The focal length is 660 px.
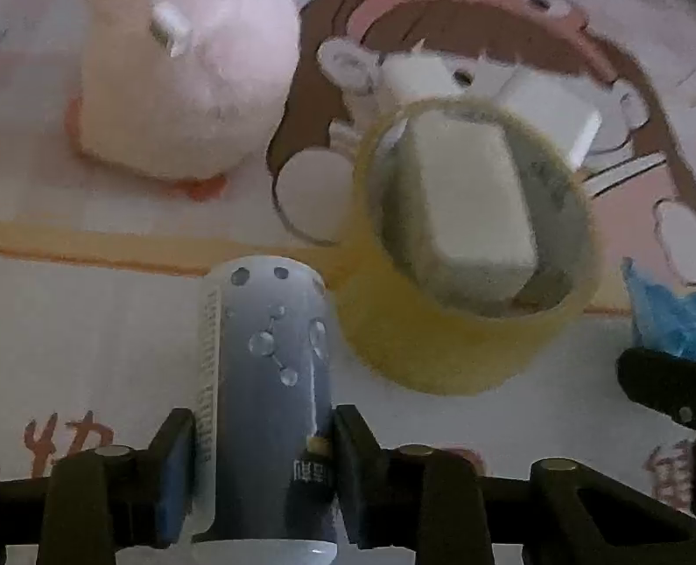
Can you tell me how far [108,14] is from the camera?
173mm

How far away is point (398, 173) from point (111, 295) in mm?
99

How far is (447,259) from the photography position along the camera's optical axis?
6.55 inches

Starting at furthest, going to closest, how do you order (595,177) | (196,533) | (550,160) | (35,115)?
1. (595,177)
2. (35,115)
3. (550,160)
4. (196,533)

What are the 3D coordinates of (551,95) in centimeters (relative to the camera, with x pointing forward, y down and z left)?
(25.4, -7.6, -8.5)

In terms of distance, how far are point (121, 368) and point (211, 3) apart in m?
0.11

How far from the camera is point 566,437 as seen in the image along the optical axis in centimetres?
20.4

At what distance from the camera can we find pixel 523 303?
181mm

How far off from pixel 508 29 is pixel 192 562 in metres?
0.29

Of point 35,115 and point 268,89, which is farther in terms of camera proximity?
point 35,115

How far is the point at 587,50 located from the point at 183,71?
24.5cm

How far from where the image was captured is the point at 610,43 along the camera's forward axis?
33.8 cm

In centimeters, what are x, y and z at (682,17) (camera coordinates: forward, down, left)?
(37.9, -17.6, -23.4)

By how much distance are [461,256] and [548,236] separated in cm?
3.9

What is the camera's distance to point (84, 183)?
224mm

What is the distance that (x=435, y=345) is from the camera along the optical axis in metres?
0.18

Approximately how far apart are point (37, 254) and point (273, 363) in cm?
11.3

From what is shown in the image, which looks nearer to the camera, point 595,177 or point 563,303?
point 563,303

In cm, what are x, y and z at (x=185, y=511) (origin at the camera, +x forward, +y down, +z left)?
(11.7, 4.4, 3.0)

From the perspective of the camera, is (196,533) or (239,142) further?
(239,142)

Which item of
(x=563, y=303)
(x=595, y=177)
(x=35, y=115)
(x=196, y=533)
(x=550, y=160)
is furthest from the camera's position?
(x=595, y=177)

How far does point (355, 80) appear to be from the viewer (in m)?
0.28

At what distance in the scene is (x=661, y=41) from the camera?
13.94 inches
